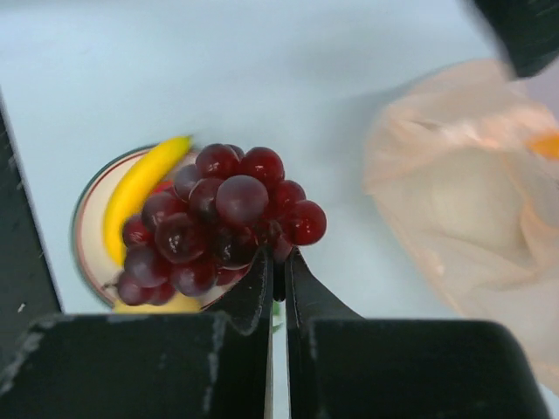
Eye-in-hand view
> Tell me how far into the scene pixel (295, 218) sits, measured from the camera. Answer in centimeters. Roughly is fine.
14 cm
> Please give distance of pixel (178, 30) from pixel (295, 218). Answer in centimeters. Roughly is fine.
38 cm
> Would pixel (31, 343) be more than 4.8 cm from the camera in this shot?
no
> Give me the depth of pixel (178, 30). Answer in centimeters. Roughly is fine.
42 cm
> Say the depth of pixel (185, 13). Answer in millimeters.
425 mm
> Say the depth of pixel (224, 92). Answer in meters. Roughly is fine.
0.43 m
